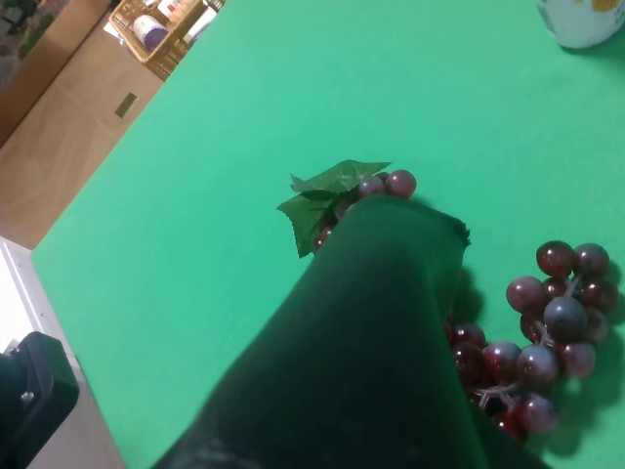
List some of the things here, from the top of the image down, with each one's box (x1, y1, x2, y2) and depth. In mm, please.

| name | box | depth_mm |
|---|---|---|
| brown wicker basket | [109, 0, 225, 81] | 1080 |
| white bottle | [537, 0, 625, 49] | 366 |
| white bottle | [133, 15, 168, 53] | 1284 |
| red grape bunch | [314, 170, 417, 251] | 353 |
| red grape bunch | [445, 240, 618, 443] | 268 |

